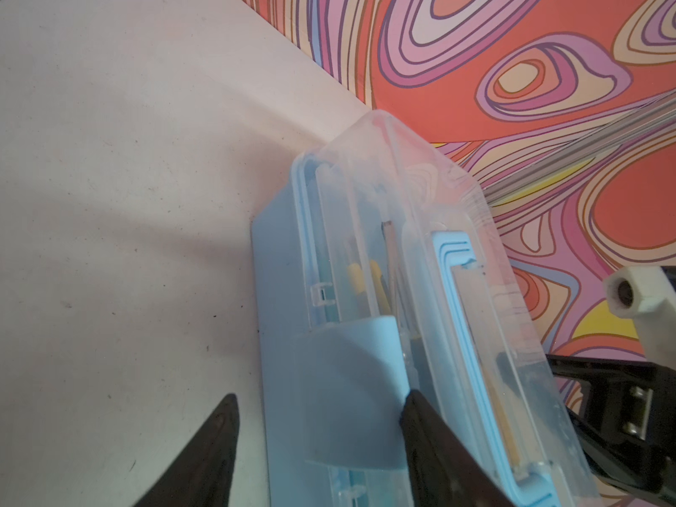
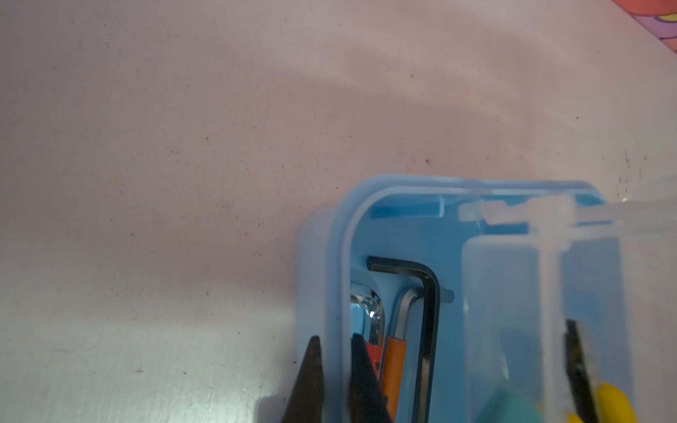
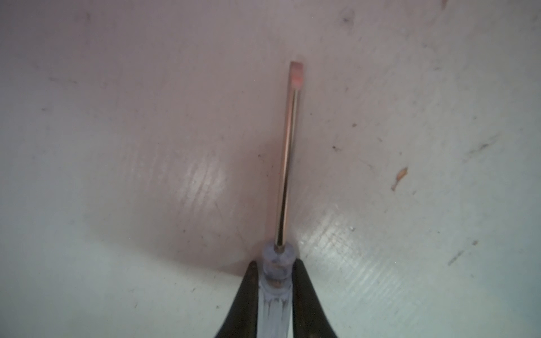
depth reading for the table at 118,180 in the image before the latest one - 4.4 in
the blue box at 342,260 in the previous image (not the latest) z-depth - 3.1 in
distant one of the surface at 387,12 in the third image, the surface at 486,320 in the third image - the surface at 486,320 in the third image
